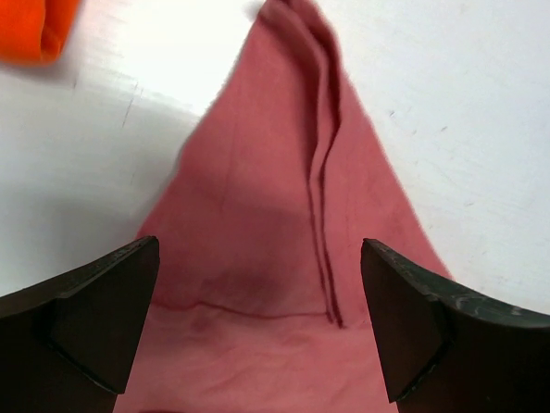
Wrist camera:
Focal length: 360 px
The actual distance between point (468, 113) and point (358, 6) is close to 9.3 centimeters.
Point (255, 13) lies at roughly 17.4 centimeters from the camera.
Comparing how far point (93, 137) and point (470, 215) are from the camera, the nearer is point (93, 137).
